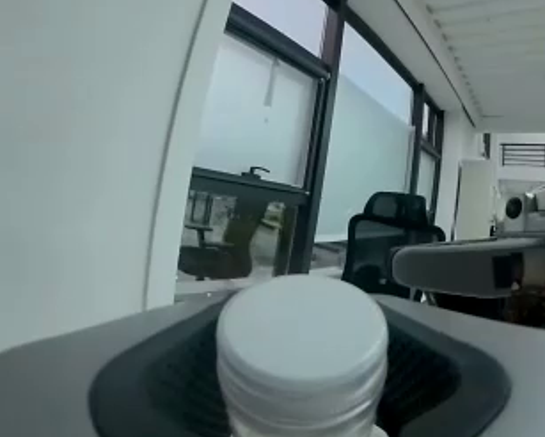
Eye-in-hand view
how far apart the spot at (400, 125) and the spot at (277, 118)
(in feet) 5.8 ft
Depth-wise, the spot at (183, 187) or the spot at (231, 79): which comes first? The spot at (183, 187)
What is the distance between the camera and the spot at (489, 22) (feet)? 5.2 ft
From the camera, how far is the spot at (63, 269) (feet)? 2.3 ft
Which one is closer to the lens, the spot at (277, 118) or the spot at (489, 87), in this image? The spot at (277, 118)
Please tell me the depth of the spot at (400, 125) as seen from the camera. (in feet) 8.3 ft
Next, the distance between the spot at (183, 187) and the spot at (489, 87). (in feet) 13.6 ft
